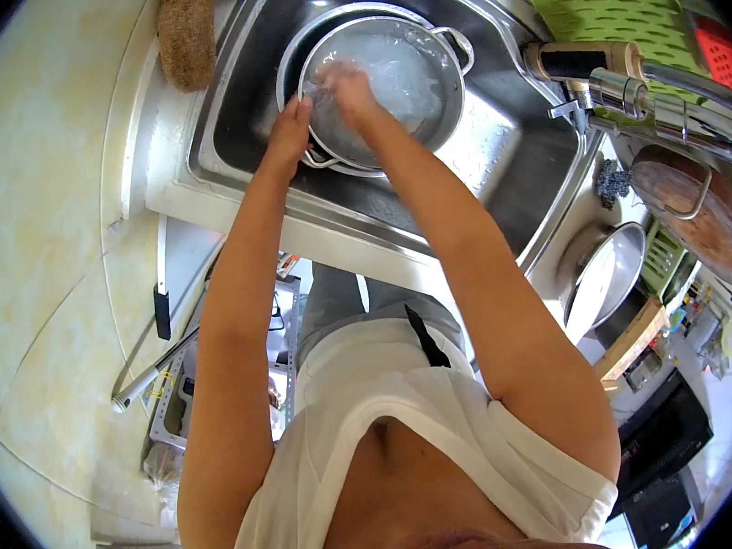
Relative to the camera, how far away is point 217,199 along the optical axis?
0.347m

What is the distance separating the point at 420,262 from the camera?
17.47 inches

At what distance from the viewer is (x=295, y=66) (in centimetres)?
35.9

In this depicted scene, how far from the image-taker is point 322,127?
1.363 ft

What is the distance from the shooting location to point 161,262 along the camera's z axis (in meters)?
0.434

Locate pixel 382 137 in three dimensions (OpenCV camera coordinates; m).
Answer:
(0.022, -0.177, 0.334)

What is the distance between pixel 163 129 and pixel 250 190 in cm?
16.9

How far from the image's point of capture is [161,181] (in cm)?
31.1

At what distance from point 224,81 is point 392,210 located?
1.113ft

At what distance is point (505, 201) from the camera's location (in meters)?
0.579

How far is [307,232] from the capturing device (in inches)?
15.53

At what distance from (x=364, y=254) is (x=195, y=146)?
0.299 meters

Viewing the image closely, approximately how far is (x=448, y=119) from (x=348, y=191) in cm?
22.2

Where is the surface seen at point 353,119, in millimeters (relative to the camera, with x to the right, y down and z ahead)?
(-17, -216, 350)

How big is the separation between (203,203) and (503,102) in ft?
1.928

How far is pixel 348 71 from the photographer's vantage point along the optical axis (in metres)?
0.332

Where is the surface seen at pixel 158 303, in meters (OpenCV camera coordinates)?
(-0.445, 0.068, 0.481)

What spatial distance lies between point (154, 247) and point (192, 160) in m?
0.201
